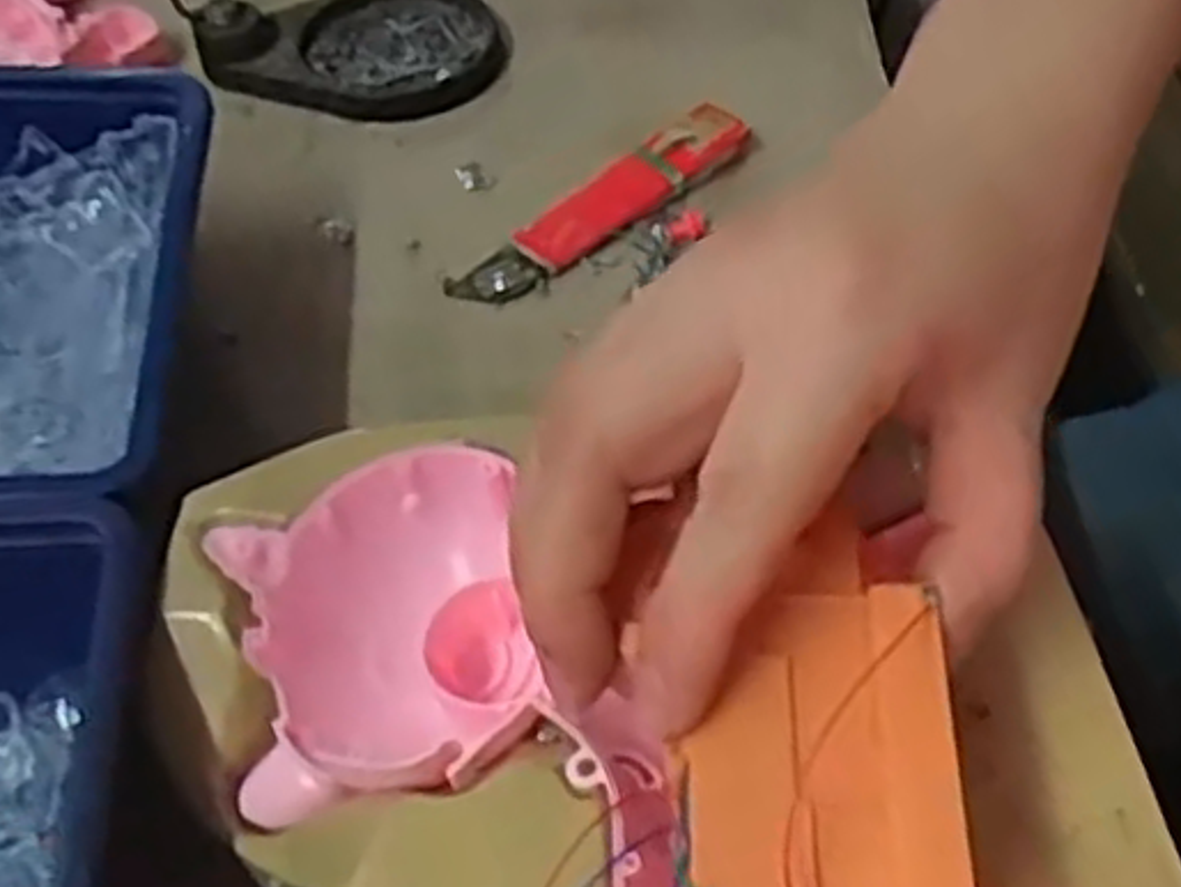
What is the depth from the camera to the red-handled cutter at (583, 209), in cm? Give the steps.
Edge pixels: (465, 299), (741, 119)
Actual size across the view ≈ 9.9 cm
Size in the image = √((741 - 465)² + (299 - 119)²) = 330 px
Focal length ≈ 1330 px
Depth = focal length × actual size / size in the image = 1330 × 9.9 / 330 = 39.9 cm
